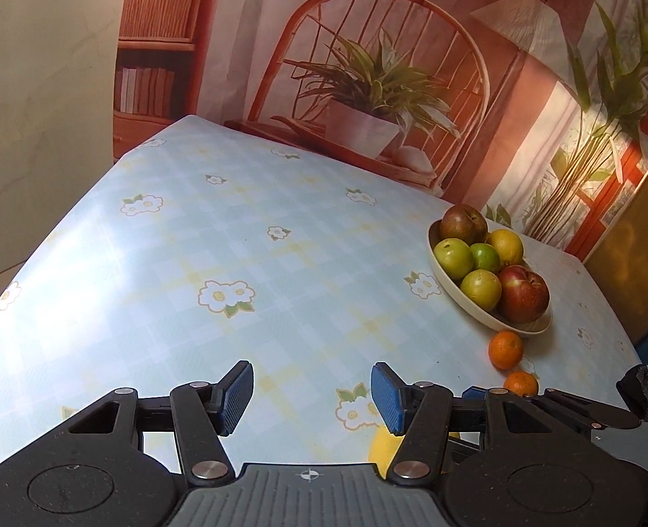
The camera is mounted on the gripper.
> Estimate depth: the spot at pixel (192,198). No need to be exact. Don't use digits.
thirty-four centimetres
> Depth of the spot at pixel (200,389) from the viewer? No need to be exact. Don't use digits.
ten centimetres
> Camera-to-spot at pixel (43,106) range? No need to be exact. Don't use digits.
fifty-four centimetres
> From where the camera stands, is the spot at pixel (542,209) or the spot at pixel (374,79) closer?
the spot at pixel (374,79)
